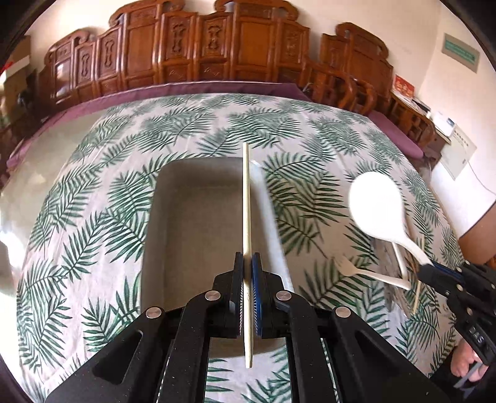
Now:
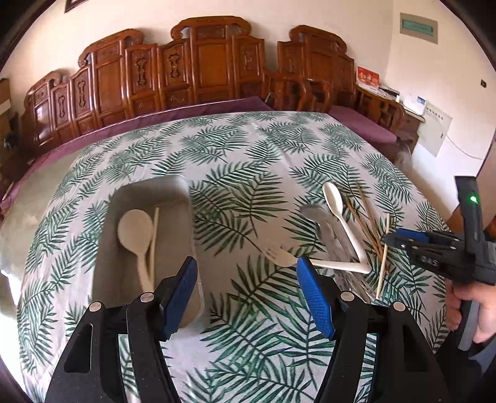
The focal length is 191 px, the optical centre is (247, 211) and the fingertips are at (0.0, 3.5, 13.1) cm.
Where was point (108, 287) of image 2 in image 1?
[152, 285]
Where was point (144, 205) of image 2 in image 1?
[192, 186]
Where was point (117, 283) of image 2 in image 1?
[162, 280]
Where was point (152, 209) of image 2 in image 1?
[202, 192]
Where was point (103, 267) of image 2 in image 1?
[149, 259]
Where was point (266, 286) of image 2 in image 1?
[330, 294]
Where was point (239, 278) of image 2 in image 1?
[306, 285]
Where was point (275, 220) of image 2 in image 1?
[337, 226]
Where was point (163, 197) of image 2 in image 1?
[218, 179]
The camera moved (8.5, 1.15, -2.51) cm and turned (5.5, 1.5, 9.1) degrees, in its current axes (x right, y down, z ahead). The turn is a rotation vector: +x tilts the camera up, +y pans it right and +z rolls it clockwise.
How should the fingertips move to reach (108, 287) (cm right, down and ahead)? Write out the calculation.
Match in image 1: (152, 285)
Lens distortion: too large to triangulate
Estimated depth: about 16.3 cm
Right of the camera: about -15.9 cm
Down from the camera: about 8.8 cm
Offset = (right, down, depth) - fingertips = (-15.9, 8.8, 16.3) - (0.0, 3.5, 13.1) = (-15.9, 5.3, 3.2) cm
Would the fingertips close on that exact spot? no
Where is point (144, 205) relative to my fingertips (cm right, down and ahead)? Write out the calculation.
Match in image 1: (192, 186)
Lens distortion: too large to triangulate
Estimated depth: about 27.2 cm
Right of the camera: about -16.4 cm
Down from the camera: about -0.8 cm
Offset = (right, down, depth) - fingertips = (-16.4, -0.8, 27.2) - (0.0, 3.5, 13.1) = (-16.4, -4.3, 14.1) cm
Would the fingertips close on that exact spot? no
